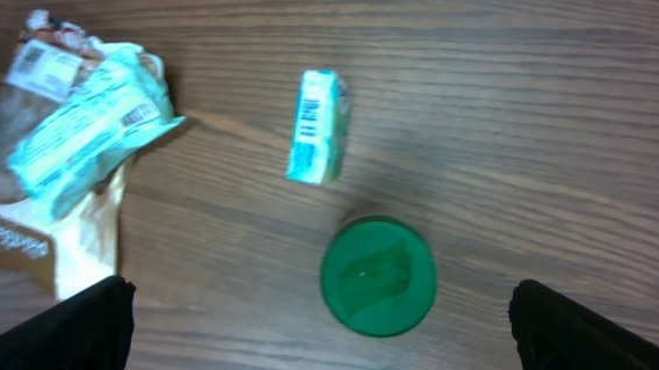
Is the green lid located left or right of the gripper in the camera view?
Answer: right
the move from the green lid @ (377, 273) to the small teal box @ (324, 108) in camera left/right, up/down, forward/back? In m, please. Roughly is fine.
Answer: left 0.03 / up 0.10 / forward 0.04
